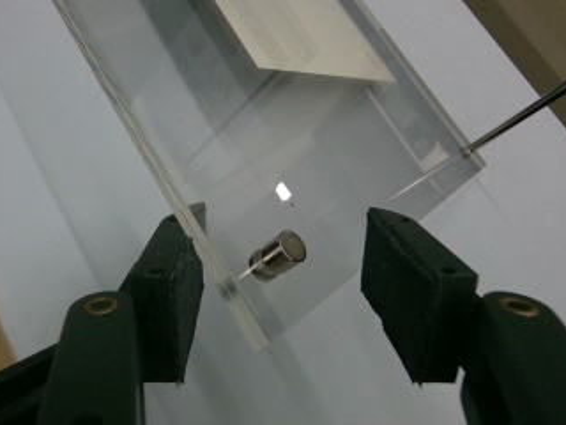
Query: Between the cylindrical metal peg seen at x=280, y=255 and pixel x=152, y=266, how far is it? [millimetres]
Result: Close to 59 millimeters.
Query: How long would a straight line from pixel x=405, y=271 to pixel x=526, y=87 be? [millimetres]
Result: Around 419 millimeters, point to point.
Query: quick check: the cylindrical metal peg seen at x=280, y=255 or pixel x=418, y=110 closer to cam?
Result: It's the cylindrical metal peg seen at x=280, y=255.
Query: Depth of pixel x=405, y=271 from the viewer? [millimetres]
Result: Around 84 millimeters.
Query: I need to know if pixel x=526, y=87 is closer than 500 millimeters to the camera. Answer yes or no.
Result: yes
